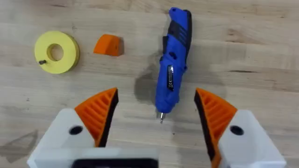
Question: How much distance separates the camera from the screwdriver at pixel x=172, y=65?
Answer: 12.7 in

Question: depth of the spot at pixel x=173, y=138
Answer: 15.1 in

Question: distance from camera to the spot at pixel x=138, y=117?
Answer: 15.0 in

Question: Does the spot at pixel x=169, y=145 appear deeper in the image than the spot at pixel x=176, y=36? (Y/N)
Answer: Y

